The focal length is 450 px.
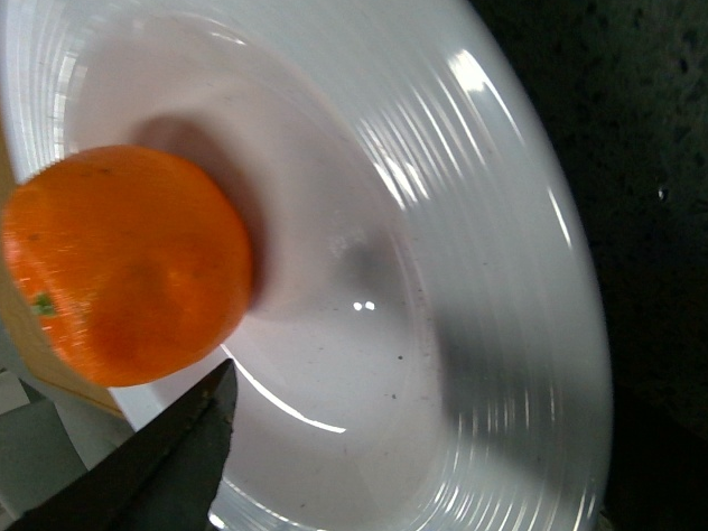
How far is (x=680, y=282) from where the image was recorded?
0.08 m

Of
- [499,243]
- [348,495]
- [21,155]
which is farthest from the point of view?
[21,155]

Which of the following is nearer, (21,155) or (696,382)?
(696,382)

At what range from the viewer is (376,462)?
0.451 ft

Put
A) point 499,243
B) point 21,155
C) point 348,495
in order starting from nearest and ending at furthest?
point 499,243 → point 348,495 → point 21,155

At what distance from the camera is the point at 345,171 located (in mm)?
106

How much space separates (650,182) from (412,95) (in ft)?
0.15

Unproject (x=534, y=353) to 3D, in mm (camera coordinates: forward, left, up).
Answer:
(74, -30, -15)

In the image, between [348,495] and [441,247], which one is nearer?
[441,247]

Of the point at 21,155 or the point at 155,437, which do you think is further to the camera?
the point at 21,155

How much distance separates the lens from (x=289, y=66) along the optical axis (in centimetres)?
8.4

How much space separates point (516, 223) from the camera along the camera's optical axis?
0.07 metres

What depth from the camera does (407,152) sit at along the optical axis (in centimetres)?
7.3

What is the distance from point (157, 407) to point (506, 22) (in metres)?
0.19

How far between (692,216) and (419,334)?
0.200 feet

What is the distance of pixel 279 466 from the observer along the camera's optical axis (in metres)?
0.17

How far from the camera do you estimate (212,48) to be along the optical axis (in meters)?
0.11

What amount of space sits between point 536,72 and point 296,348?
10.8cm

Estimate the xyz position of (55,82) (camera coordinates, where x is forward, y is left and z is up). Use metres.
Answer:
(0.142, 0.095, 0.059)

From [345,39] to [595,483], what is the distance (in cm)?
8.6

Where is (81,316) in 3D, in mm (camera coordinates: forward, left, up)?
(108, 66, -12)

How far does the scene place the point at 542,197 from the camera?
0.06 meters

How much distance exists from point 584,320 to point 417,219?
0.102 ft
